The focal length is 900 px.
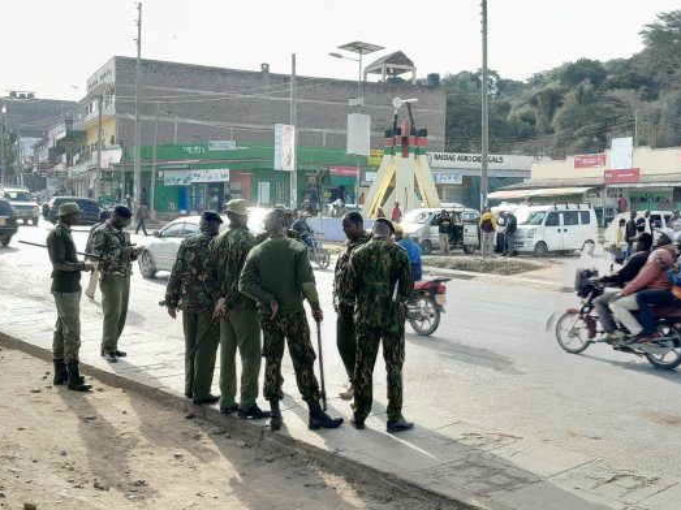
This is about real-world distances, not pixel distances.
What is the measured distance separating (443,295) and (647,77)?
66.1 m

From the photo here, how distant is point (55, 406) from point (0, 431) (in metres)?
1.01

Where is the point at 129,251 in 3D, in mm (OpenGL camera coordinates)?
(-2170, 34, -9213)

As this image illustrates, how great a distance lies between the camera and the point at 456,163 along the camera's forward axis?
194ft

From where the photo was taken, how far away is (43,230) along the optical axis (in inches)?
1472

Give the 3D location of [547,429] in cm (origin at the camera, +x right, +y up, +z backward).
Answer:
(161, -136, -701)

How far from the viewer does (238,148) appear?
180 ft

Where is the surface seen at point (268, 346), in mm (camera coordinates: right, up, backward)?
(-536, -686, -6708)

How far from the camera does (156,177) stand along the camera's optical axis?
5722 centimetres

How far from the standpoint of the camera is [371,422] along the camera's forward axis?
277 inches

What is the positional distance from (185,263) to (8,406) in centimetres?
193

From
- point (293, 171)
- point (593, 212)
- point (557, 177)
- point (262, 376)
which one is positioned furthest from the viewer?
point (557, 177)

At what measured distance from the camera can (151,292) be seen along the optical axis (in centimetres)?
1641

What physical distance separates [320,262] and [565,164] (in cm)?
3024

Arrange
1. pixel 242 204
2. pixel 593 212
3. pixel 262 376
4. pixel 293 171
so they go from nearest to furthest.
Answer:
pixel 242 204 → pixel 262 376 → pixel 593 212 → pixel 293 171

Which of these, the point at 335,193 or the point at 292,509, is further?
the point at 335,193

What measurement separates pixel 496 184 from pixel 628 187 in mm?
17455

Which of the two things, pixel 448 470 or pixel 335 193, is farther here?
pixel 335 193

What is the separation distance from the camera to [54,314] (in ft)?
42.8

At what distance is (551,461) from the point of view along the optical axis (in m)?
6.06

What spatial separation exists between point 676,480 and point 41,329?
27.2 feet

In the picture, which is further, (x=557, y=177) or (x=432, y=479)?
(x=557, y=177)

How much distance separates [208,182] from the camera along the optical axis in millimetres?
55330
